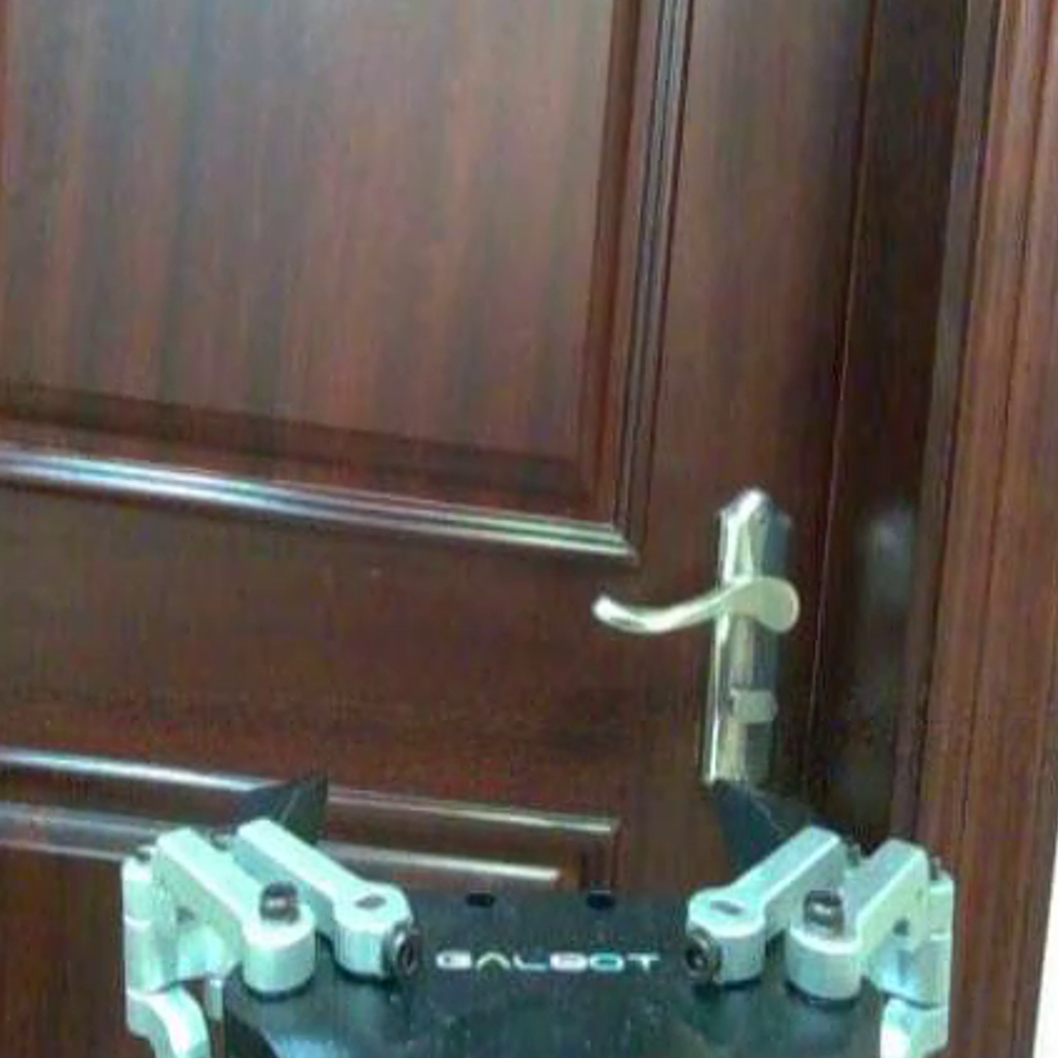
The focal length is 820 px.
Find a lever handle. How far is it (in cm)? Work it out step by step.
Position in the image: (766, 601)
Edges: (593, 607), (798, 603)
Apparent size = sqrt((798 - 593)^2 + (607 - 603)^2) = 205 px
True size ≈ 12.0 cm
Distance from the camera = focal length * true size / apparent size = 820 * 12.0 / 205 = 48.0 cm
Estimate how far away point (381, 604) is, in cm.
49.8
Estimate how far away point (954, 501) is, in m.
0.403
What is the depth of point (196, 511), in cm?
49.1
